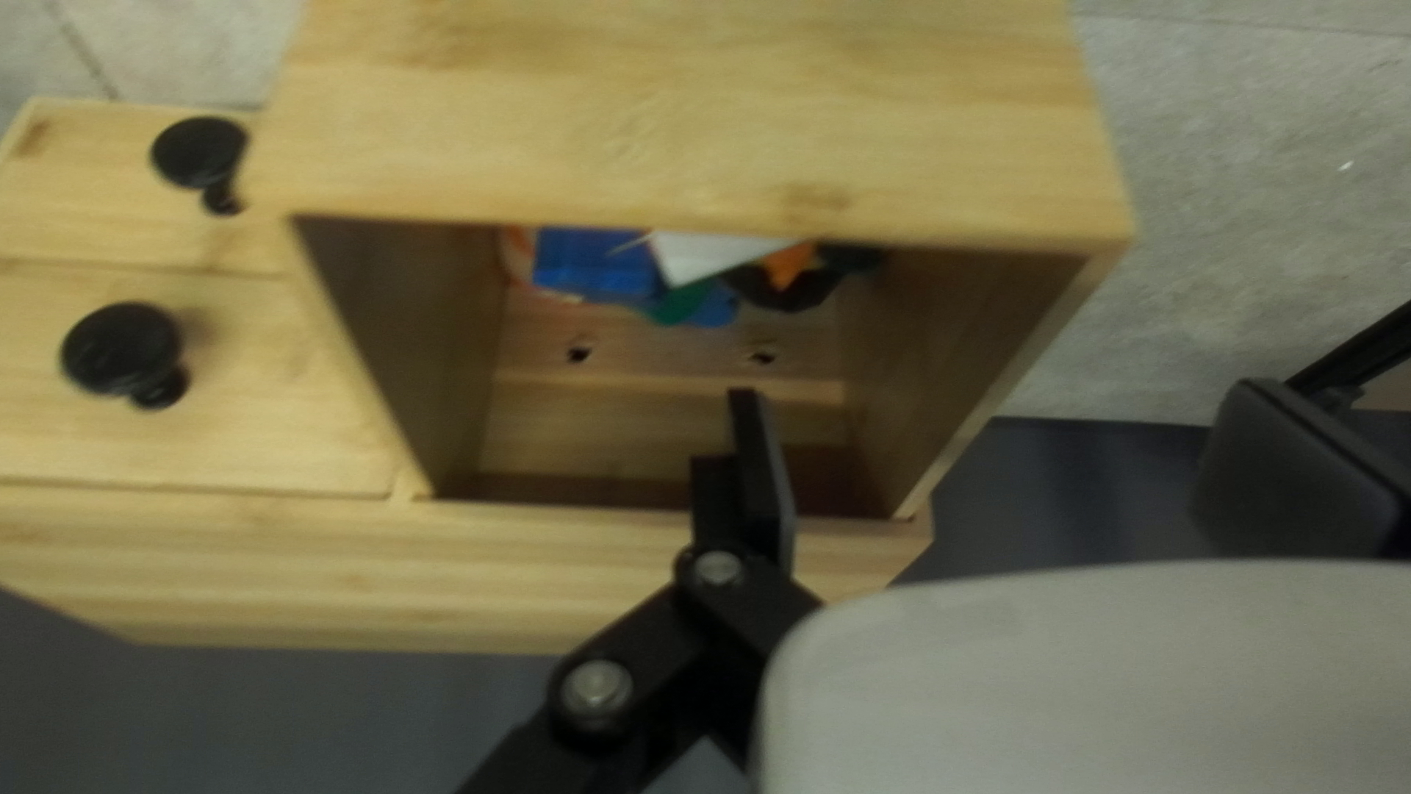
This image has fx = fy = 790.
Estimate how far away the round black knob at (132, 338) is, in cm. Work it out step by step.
Physical size ≈ 2.9 cm
Edge pixels: (115, 395), (143, 303)
Size in the image = √((143 - 115)² + (395 - 303)²) = 96 px
Depth = focal length × physical size / size in the image = 790 × 2.9 / 96 = 23.9 cm
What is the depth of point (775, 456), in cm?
12.9
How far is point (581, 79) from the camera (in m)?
0.147
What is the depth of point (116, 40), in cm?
27.7
